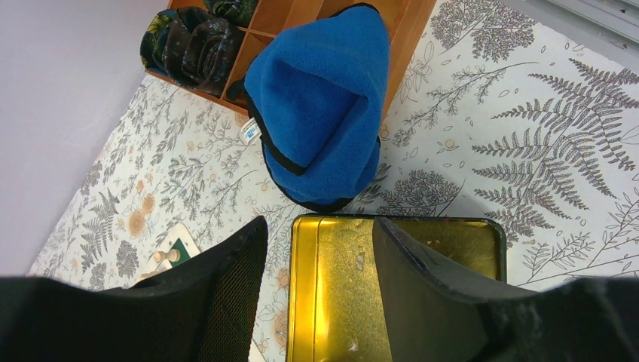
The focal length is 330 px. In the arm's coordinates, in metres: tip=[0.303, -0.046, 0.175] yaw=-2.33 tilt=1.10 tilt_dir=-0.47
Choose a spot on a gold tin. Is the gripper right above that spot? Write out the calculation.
Gold tin: pixel (339, 302)
Spot straight below the gripper: (415, 228)
Offset right in the picture ≈ -0.077 m
Offset up in the picture ≈ -0.070 m
Picture right, in the arm's axes = (cos(yaw), sin(yaw)) = (cos(-2.33), sin(-2.33)) = (-0.688, -0.725)
Picture up, in the arm's axes = (-sin(yaw), cos(yaw)) = (0.725, -0.688)
Move = offset right × picture right + offset up × picture up = -0.077 × (-0.688, -0.725) + (-0.070) × (0.725, -0.688) = (0.002, 0.104) m
New position = tip + move = (0.303, -0.046) + (0.002, 0.104) = (0.305, 0.058) m
Distance to move = √(0.002² + 0.104²) = 0.104 m
Lined up (within 0.02 m)? 0.104 ≥ 0.02, so no
